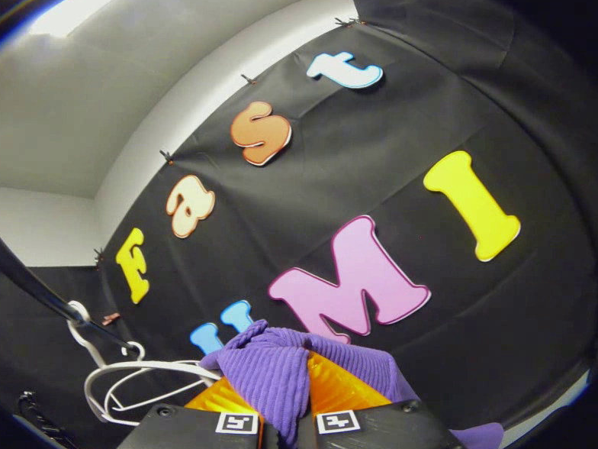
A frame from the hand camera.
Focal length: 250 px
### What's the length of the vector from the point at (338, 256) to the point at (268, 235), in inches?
8.1

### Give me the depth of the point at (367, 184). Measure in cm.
56.7

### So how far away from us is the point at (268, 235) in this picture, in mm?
646

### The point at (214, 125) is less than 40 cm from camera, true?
no

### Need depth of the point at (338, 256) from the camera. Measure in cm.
54.7

